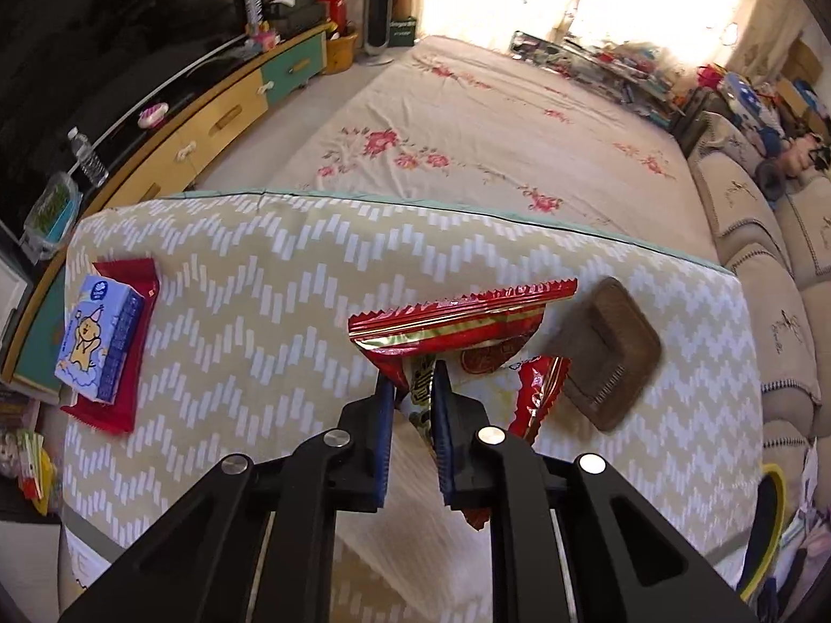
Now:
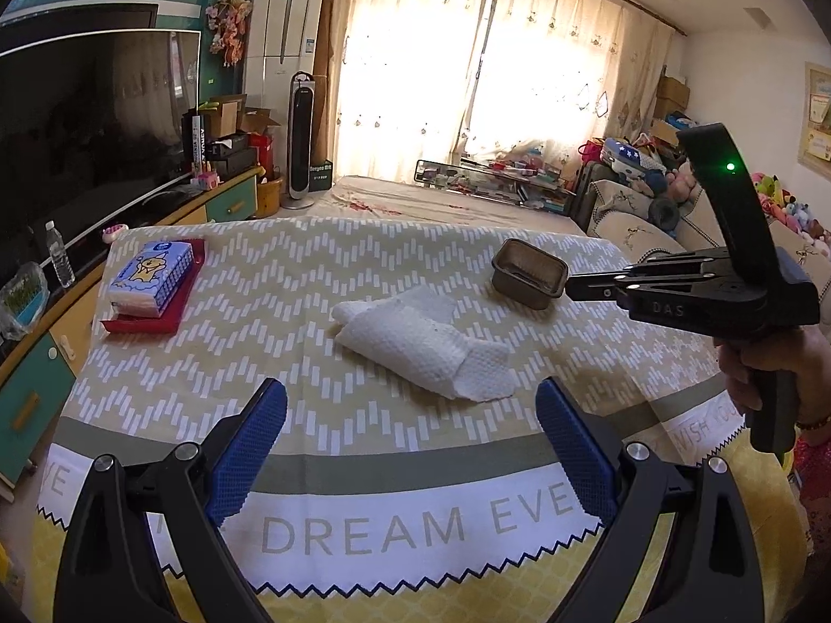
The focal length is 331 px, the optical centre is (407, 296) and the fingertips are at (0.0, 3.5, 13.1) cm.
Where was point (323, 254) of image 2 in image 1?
[314, 310]
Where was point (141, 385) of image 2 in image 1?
[115, 494]
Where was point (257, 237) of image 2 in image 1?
[217, 265]
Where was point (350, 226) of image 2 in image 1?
[367, 251]
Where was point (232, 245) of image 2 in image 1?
[187, 273]
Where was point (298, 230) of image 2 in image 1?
[276, 259]
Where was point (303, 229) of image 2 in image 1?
[284, 256]
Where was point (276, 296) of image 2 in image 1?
[241, 390]
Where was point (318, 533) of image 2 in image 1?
out of view
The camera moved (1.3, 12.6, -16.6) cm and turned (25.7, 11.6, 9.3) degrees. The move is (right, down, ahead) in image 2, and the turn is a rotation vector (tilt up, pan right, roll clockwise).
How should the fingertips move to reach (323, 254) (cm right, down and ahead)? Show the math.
Same point in image 1: (314, 310)
Lens distortion: small
Without the rotation = (314, 310) rotated by (-25.7, -11.6, -9.3) degrees = (233, 509)
Parallax in y = 509 - 254 = 255 px
Pixels from centre = 509 - 296 = 213 px
Depth = (focal length × move down - pixels from centre × move ahead) / parallax = (331 × 12.6 - 213 × (-16.6)) / 255 = (4170.6 - (-3535.8)) / 255 = 7706.4 / 255 = 30.2 cm
Right of the camera ≈ -8.0 cm
Down from the camera ≈ -3.9 cm
From the fingertips = (right, down, depth) - fingertips = (-8.0, -3.9, 30.2) - (0.0, 3.5, 13.1) = (-8.0, -7.4, 17.1) cm
Between the fingers? no
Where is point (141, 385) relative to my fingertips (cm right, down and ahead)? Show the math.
Same point in image 1: (115, 494)
Lens distortion: too large to triangulate
Depth ≈ 17.5 cm
Right of the camera ≈ -19.3 cm
Down from the camera ≈ 6.4 cm
From the fingertips = (right, down, depth) - fingertips = (-19.3, 6.4, 17.5) - (0.0, 3.5, 13.1) = (-19.3, 2.9, 4.4) cm
Between the fingers? no
